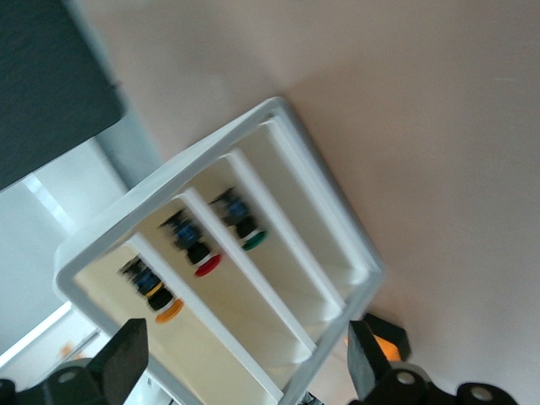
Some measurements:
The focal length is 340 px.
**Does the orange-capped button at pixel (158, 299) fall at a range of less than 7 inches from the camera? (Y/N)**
N.

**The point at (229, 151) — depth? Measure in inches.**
14.3 inches.

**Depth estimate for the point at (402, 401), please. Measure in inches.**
3.7 inches.

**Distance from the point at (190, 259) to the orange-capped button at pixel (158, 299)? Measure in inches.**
2.2 inches.

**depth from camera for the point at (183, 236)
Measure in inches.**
15.3 inches.

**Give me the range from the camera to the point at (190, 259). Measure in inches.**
15.8 inches.

